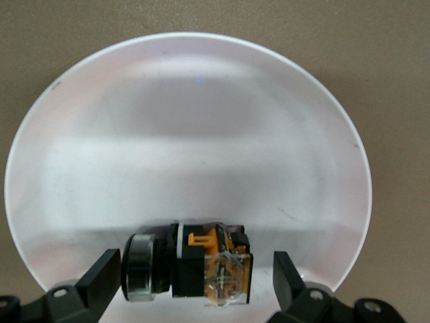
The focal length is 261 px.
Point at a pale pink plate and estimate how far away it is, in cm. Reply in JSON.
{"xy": [189, 135], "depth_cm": 13.5}
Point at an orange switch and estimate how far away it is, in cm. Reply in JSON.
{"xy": [189, 266], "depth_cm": 13.1}
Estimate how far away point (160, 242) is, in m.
0.141
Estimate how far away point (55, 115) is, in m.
0.118
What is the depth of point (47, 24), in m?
0.118
